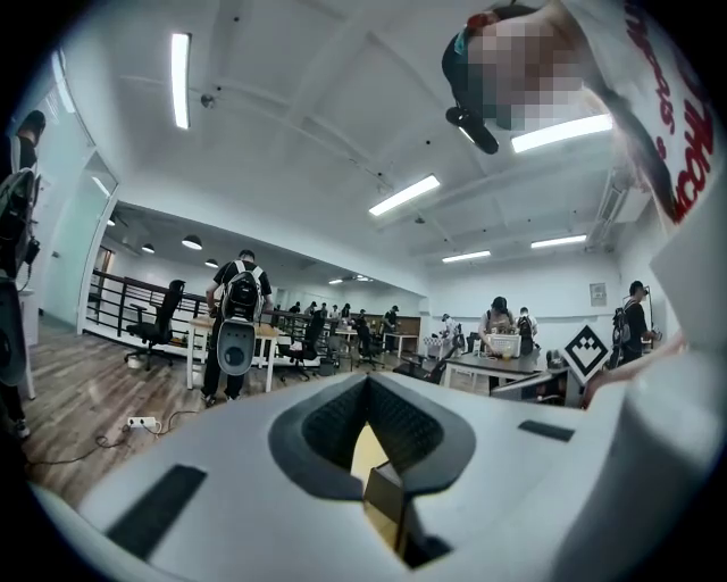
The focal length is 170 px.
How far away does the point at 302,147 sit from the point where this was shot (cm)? About 226.3 cm.
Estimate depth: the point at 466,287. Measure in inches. About 184.8 in from the camera.
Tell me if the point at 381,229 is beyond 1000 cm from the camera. no
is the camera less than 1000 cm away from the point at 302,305 yes
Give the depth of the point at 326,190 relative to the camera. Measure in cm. It's about 322.5 cm away.
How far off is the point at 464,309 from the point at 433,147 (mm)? Somewhere around 4208 mm.
